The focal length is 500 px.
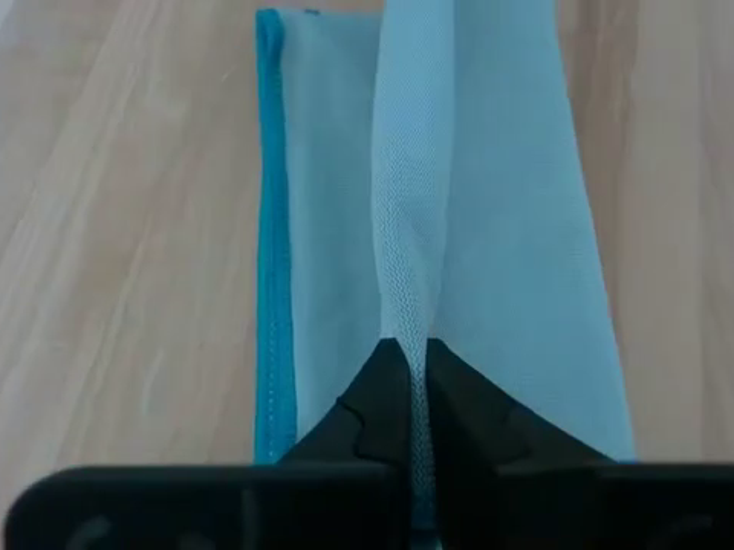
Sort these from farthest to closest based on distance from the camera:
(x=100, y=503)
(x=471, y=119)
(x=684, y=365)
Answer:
(x=471, y=119)
(x=684, y=365)
(x=100, y=503)

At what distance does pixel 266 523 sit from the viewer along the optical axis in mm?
36

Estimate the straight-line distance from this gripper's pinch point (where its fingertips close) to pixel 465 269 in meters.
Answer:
0.056

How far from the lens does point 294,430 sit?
14.7 centimetres

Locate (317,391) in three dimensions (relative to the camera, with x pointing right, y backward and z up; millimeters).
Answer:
(-15, -150, -36)

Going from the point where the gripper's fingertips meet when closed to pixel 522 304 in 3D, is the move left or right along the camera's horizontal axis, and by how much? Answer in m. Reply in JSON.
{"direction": "right", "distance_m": 0.038}

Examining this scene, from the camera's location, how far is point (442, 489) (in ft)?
0.264

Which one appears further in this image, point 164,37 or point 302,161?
point 164,37

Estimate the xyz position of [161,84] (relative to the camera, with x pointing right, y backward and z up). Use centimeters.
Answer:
(-8.0, -19.1, 7.4)

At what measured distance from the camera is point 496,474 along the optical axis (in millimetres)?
56

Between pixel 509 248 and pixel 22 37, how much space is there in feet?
0.697

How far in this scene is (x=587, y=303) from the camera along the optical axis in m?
0.153

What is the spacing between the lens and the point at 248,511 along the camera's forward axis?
0.035 m

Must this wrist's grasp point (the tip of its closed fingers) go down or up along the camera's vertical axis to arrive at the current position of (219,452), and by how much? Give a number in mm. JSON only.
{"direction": "down", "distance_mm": 33}

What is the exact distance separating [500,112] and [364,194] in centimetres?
5.6

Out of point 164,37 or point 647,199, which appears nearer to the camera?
point 647,199

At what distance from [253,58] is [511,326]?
5.52 inches

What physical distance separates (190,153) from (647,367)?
0.556 feet

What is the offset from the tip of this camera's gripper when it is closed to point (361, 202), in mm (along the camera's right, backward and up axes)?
(-12, -59, 45)

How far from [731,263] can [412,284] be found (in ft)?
0.370

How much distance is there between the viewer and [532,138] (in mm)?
170

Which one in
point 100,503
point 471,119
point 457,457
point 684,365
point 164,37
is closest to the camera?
point 100,503

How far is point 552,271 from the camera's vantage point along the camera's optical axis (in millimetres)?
156

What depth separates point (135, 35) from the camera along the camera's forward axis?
199 mm

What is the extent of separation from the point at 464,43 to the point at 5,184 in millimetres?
176

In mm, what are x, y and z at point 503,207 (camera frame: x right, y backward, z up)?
(45, -163, 22)

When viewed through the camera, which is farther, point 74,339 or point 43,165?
point 43,165
